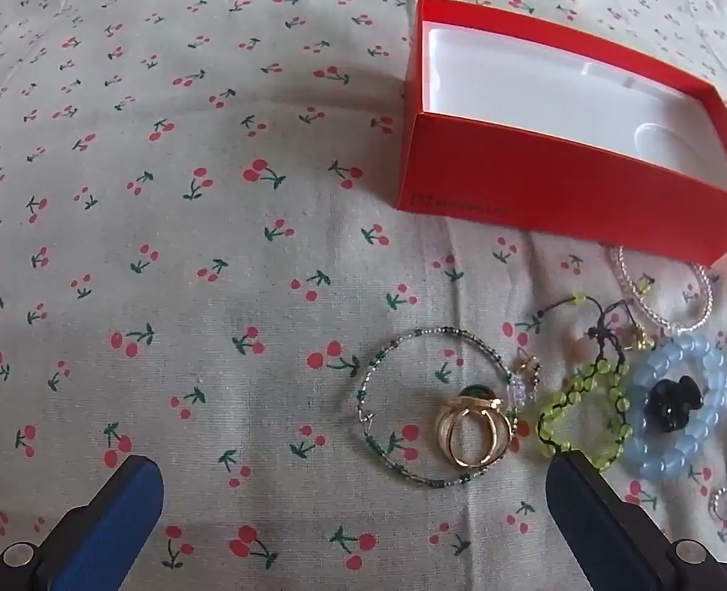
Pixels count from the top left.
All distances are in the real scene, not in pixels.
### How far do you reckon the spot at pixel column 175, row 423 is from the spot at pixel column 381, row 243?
108 mm

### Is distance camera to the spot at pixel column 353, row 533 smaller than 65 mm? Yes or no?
no

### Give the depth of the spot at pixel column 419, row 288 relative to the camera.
179 mm

